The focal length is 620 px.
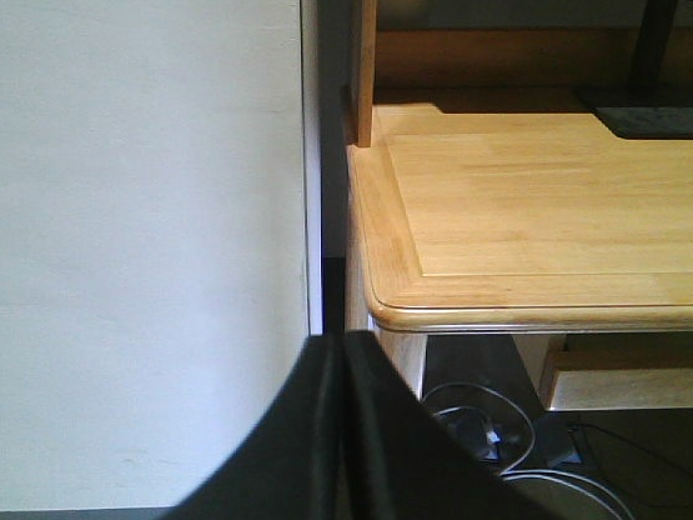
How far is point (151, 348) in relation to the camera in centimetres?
83.8

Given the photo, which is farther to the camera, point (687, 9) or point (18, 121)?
point (687, 9)

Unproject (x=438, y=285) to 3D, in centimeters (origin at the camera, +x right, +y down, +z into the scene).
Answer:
(7.1, 1.9, 47.6)

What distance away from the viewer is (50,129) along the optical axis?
0.66 meters

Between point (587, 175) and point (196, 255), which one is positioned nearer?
point (587, 175)

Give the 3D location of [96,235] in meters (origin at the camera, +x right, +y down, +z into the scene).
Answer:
(-0.300, -0.029, 0.739)

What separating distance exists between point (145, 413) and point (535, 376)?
0.60 meters

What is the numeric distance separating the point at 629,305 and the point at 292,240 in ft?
1.33

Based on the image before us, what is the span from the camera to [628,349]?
1.643 feet

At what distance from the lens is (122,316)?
0.81 m

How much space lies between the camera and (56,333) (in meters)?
0.81

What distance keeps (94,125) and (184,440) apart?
19.61 inches

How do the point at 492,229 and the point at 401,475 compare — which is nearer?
the point at 401,475

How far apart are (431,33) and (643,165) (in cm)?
33.6

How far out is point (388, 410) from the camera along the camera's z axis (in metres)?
0.09

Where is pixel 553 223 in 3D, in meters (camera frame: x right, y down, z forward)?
(0.185, -0.033, 0.556)

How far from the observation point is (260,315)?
0.82m

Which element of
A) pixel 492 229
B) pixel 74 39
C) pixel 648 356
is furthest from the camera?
pixel 74 39

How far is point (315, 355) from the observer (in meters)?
0.11

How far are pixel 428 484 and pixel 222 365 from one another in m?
0.82

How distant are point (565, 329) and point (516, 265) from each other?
0.211 feet

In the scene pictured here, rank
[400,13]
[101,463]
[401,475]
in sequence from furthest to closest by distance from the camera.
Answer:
1. [101,463]
2. [400,13]
3. [401,475]

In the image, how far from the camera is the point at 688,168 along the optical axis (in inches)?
25.67
